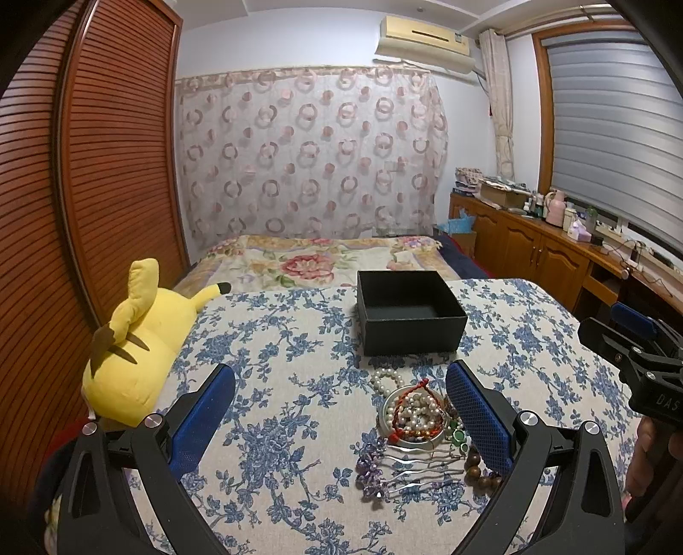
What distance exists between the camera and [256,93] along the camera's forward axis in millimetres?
1585

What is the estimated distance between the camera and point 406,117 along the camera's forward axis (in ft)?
5.968

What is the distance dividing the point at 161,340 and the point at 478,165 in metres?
2.693

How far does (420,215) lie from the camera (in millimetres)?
2240

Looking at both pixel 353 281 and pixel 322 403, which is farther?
pixel 353 281

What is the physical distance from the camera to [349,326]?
373 mm

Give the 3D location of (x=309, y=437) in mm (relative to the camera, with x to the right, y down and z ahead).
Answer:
(-30, 140, 221)

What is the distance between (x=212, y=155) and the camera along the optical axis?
5.787 feet

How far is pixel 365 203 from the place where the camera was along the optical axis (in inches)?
84.89

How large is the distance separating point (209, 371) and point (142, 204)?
0.928 meters

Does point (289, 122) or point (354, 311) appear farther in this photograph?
point (289, 122)

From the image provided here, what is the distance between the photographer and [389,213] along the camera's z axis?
7.261 ft

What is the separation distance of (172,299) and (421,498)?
67.2cm

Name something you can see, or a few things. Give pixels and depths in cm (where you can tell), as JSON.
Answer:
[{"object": "blue flowery cloth", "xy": [273, 384], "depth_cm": 27.8}, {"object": "yellow plush toy", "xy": [137, 342], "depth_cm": 44.3}, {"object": "open black box", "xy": [410, 318]}]

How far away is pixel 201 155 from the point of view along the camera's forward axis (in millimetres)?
1742

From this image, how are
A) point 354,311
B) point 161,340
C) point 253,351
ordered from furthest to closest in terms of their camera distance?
point 161,340, point 354,311, point 253,351

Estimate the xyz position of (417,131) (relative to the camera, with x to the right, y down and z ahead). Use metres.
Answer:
(0.651, -1.358, 1.880)

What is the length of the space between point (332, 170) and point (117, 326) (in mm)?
1964
